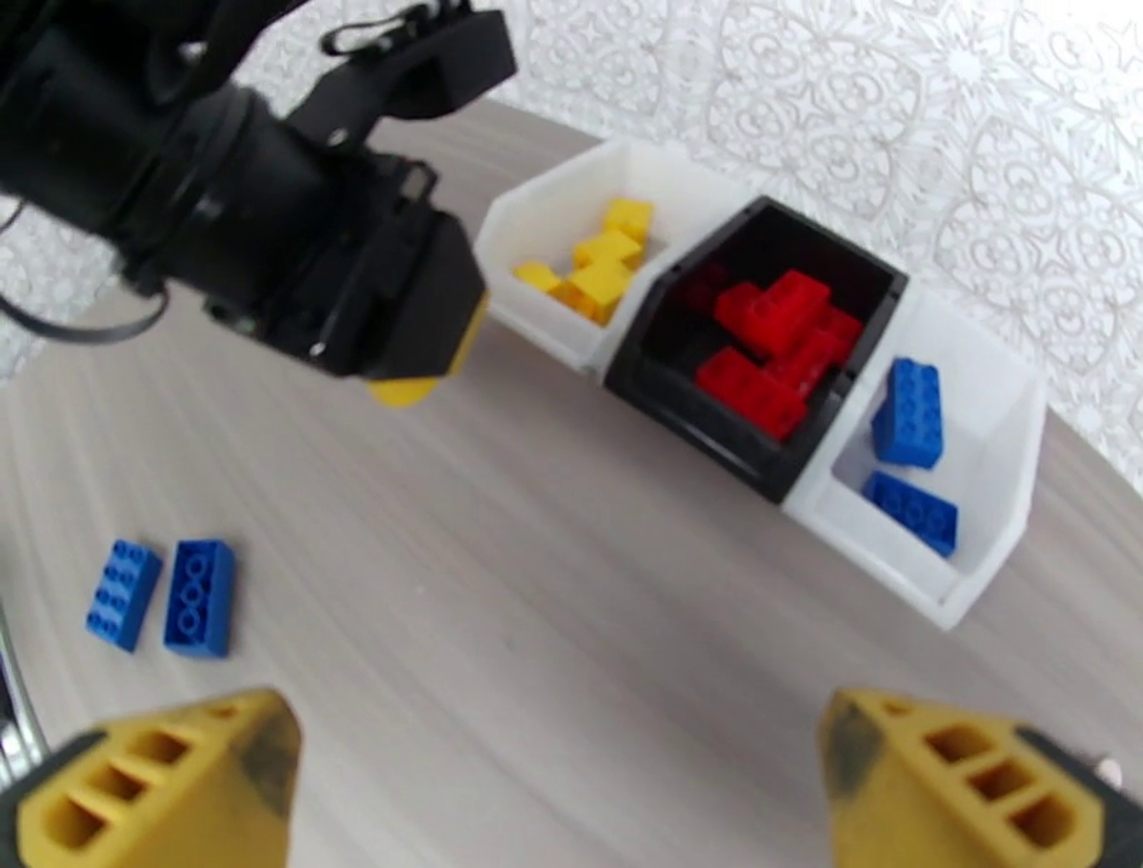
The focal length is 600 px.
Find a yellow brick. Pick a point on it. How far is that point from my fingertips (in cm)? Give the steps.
Where the fingertips would meet: pixel (579, 734), depth ≈ 9.0 cm
Yellow brick: pixel (629, 214), depth ≈ 42.7 cm
Forward = object depth - fingertip depth = 42.7 - 9.0 = 33.7 cm
Right of the fingertips ≈ 4.6 cm
Down from the fingertips ≈ -21.8 cm
Straight-line distance = √(forward² + right² + down²) = √(33.7² + 4.6² + (-21.8)²) = 40.4 cm
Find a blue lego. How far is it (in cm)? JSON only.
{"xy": [133, 567], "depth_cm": 26.9}
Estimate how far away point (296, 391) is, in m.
0.366
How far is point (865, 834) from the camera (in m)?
0.069
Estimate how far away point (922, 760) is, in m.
0.061
